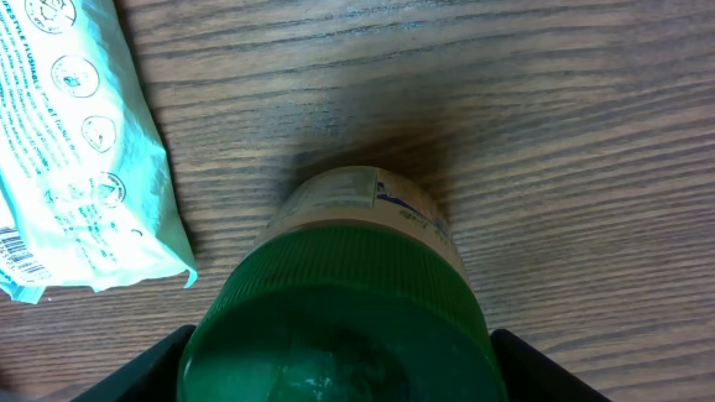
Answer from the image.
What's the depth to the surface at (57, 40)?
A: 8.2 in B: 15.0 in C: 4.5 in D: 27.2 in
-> C
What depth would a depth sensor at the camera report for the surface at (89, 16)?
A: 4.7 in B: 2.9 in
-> A
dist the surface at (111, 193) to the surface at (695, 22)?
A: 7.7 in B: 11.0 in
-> A
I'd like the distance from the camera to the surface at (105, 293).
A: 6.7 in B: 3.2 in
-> A
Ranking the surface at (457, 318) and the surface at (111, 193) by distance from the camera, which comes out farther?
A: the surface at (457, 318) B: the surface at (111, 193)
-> B
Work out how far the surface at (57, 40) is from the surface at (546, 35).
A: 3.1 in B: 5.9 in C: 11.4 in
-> B
